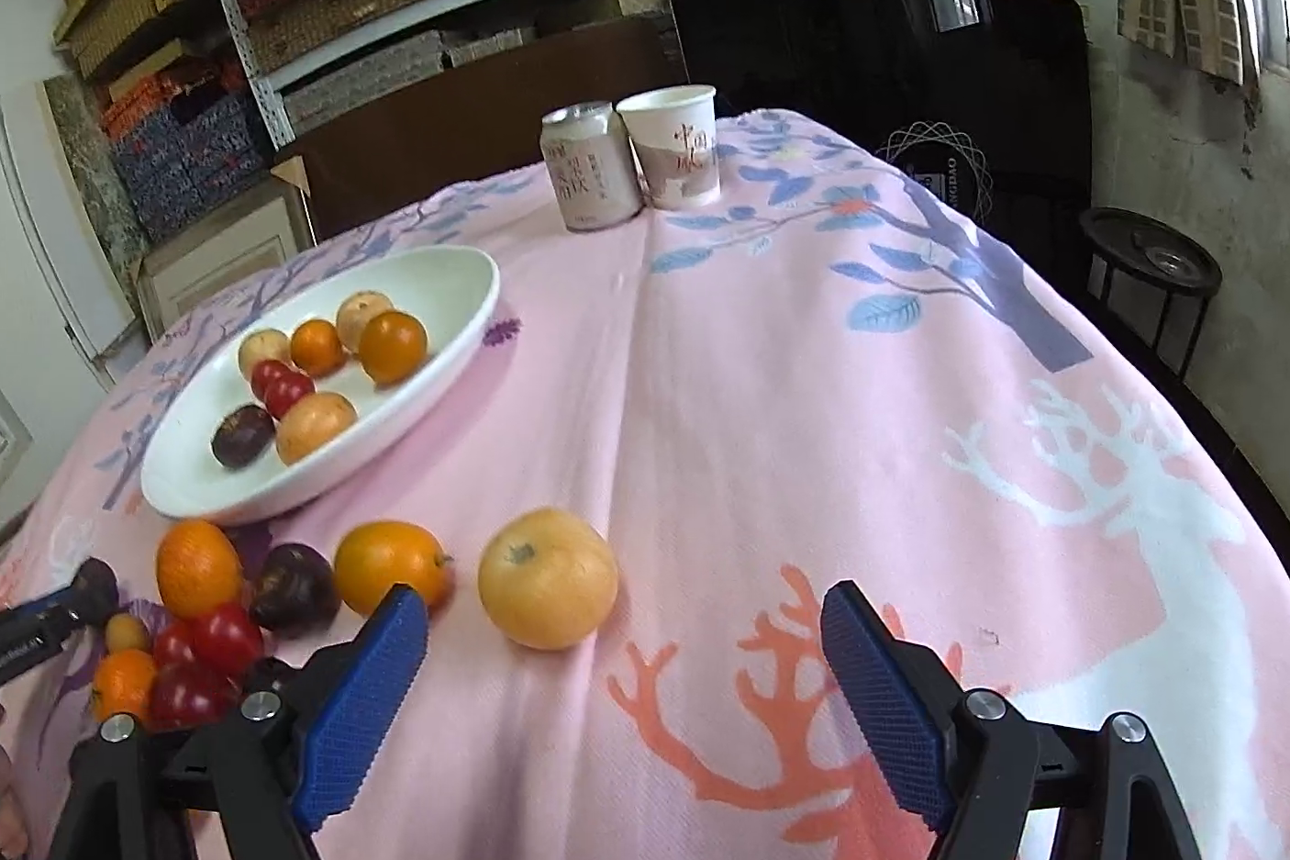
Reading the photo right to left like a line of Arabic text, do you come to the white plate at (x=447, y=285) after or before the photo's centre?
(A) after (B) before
A
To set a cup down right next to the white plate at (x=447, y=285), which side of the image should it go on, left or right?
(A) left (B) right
A
